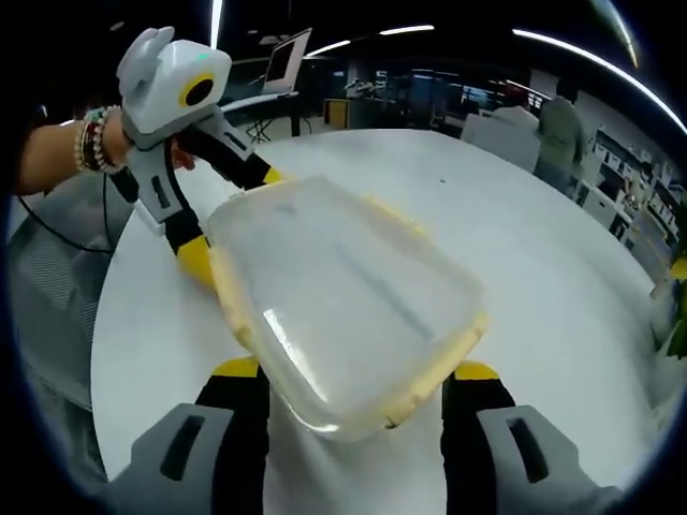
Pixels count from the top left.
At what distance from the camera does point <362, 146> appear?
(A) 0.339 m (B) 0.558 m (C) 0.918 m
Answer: (B)
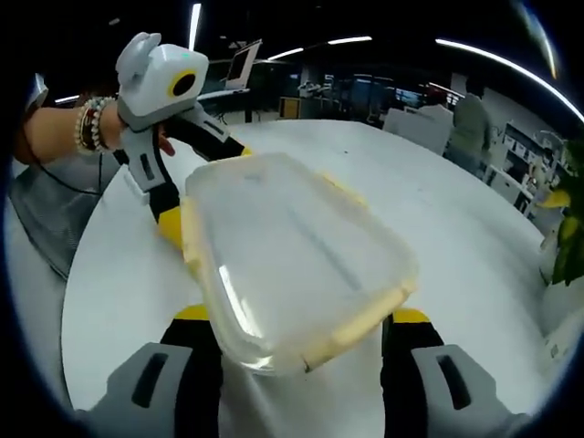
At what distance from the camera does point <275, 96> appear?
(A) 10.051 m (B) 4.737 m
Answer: (B)
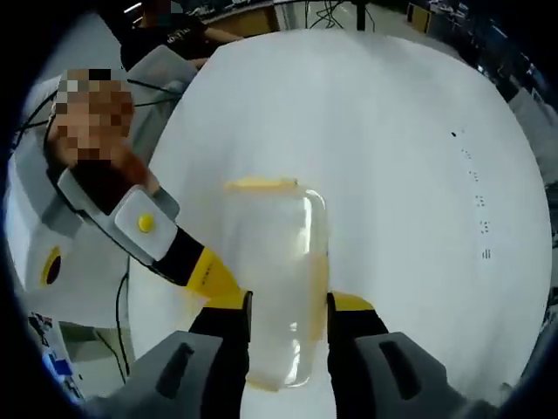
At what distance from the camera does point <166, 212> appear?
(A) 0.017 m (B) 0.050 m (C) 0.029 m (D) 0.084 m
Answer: (D)
